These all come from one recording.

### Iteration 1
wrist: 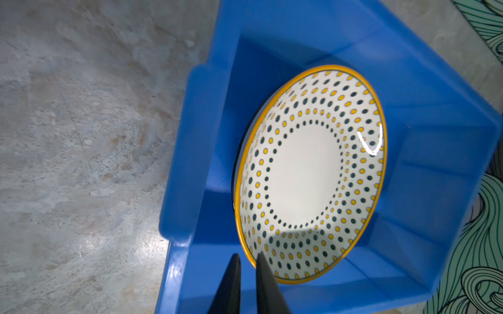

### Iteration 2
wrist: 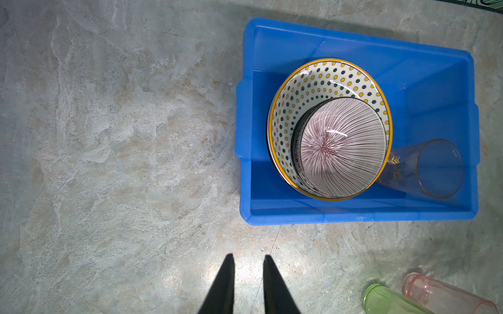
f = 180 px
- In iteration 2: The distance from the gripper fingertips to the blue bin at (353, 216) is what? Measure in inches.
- The gap is 7.8 inches.
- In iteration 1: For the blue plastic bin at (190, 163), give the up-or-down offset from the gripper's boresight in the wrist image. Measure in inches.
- The blue plastic bin at (190, 163) is 1.8 inches up.
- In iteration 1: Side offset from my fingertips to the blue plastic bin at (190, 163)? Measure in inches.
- That's 1.1 inches to the left.
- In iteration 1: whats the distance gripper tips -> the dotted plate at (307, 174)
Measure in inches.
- I'd put it at 5.2 inches.
